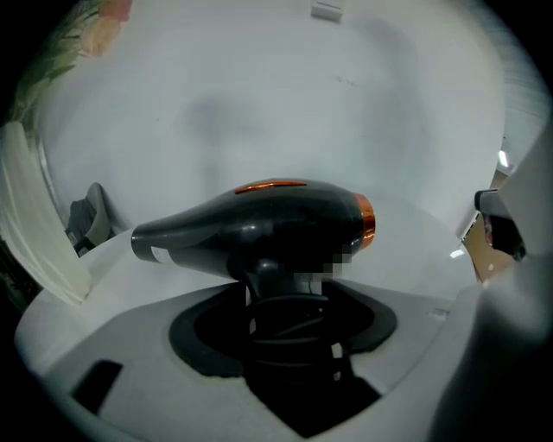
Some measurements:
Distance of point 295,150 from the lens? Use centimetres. 35.1 cm
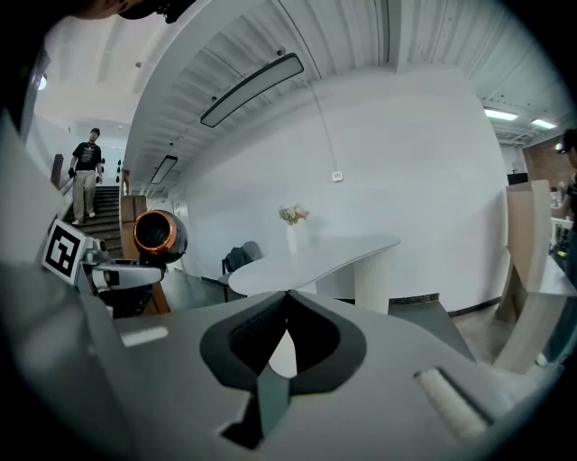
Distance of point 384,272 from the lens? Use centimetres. 85.9 cm
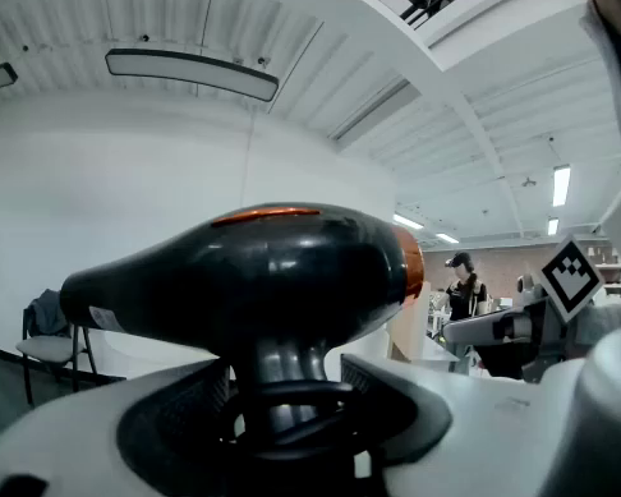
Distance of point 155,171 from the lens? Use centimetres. 115.8 cm
